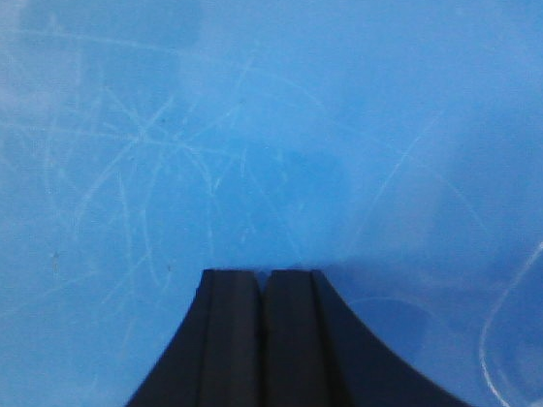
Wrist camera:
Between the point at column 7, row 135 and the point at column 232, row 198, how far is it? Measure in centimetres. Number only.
5.3

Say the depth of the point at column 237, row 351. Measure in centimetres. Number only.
8.2

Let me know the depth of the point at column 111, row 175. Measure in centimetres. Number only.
11.3

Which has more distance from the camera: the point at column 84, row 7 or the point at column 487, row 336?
point at column 487, row 336

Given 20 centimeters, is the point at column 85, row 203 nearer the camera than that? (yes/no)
Yes

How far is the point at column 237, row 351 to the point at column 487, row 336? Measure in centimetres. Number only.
7.7

